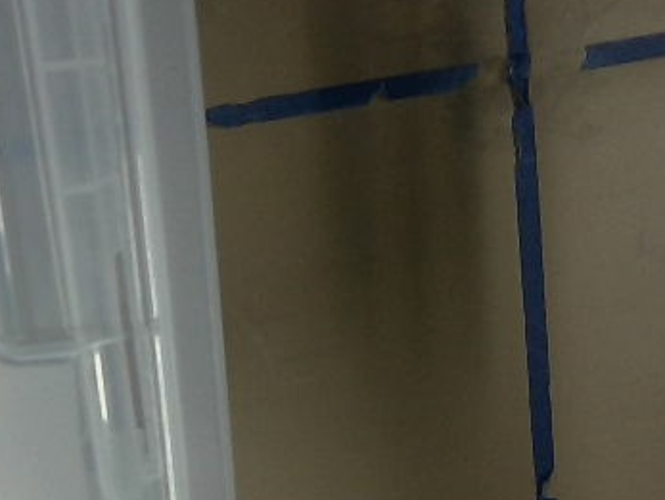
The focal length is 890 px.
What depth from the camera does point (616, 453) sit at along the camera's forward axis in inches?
17.17

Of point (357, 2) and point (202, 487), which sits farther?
point (357, 2)

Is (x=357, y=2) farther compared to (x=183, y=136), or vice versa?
(x=357, y=2)

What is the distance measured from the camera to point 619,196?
407 mm

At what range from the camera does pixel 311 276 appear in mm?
394

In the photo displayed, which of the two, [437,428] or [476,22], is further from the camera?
[437,428]

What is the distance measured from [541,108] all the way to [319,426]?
6.82 inches

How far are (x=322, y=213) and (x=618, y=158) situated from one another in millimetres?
132

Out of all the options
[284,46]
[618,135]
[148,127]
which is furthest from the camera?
[618,135]

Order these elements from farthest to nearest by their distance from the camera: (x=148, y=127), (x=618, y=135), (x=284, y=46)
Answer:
(x=618, y=135) → (x=284, y=46) → (x=148, y=127)

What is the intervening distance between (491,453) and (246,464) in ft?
0.385

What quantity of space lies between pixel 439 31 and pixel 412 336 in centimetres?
13.4

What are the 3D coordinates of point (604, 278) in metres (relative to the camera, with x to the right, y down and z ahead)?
(0.124, 0.013, 0.415)

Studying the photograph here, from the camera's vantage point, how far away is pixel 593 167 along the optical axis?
0.402m

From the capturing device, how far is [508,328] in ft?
1.356

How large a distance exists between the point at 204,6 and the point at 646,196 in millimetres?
211

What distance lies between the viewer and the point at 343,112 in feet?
1.247

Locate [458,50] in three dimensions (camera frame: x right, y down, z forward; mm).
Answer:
(53, -84, 382)

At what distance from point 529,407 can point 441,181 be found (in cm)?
11.8

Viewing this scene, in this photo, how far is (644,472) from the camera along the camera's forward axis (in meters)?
0.441

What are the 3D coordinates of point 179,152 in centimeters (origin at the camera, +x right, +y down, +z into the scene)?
(-3.7, -2.3, 21.1)

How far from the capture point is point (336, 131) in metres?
0.382

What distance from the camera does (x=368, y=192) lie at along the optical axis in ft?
1.277
